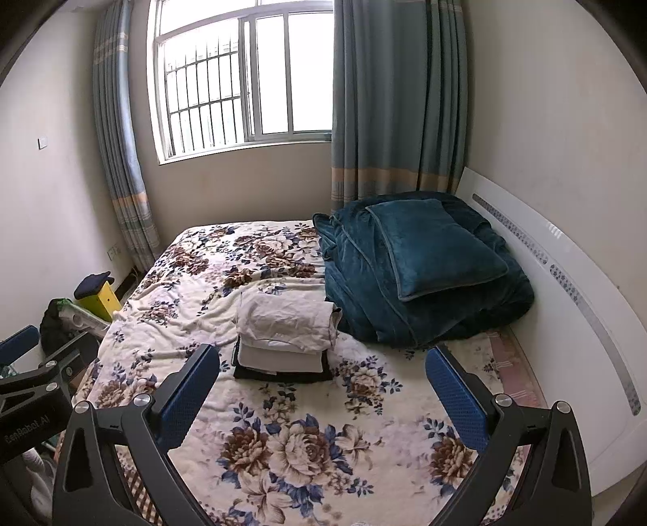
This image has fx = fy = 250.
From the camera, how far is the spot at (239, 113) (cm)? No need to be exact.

165 centimeters

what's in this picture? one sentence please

a bedroom seen from above a bed, with folded cloths and bundled bedding on it, a curtained window behind, and dark gripper jaws with blue pads in the foreground.

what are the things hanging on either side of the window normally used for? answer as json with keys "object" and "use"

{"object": "curtains", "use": "blocking light and giving privacy"}

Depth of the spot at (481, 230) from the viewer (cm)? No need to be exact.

100 centimeters

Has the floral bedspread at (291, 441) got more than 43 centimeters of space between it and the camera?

yes

